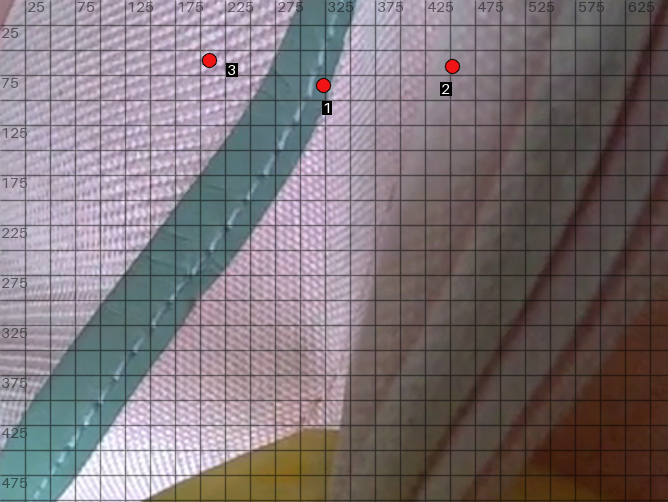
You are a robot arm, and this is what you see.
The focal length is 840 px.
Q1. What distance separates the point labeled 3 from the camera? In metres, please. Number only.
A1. 0.113

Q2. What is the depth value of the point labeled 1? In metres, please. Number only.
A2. 0.100

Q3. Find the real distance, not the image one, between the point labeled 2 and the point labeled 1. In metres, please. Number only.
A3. 0.038

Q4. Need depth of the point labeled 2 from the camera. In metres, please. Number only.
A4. 0.063

